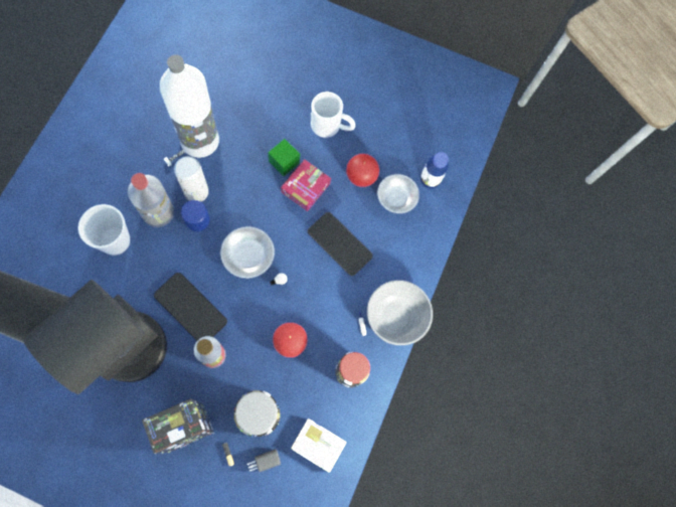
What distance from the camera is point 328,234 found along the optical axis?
138.0 centimetres

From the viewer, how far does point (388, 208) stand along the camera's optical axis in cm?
139.5

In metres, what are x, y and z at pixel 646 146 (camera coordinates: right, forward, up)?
(1.144, 2.373, 0.398)

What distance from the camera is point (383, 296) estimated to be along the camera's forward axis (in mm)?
1340

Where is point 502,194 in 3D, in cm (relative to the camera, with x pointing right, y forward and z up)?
(59.0, 227.8, 21.2)

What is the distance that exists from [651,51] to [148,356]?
1.710m

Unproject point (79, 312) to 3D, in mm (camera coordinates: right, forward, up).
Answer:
(-344, 826, -78)

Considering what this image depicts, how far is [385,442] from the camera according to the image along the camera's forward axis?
2.009m

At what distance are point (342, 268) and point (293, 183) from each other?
21.6cm

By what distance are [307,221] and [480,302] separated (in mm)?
974

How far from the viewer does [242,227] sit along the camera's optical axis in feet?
4.442

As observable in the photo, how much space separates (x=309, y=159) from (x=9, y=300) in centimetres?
74.5

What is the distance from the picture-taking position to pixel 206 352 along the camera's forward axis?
1.163 meters

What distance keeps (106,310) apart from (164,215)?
0.525 meters

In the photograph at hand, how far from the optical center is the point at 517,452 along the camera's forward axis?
2.029m

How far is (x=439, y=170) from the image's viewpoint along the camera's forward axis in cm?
135.3

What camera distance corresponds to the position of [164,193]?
4.188ft

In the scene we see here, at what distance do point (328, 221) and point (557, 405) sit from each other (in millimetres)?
1161
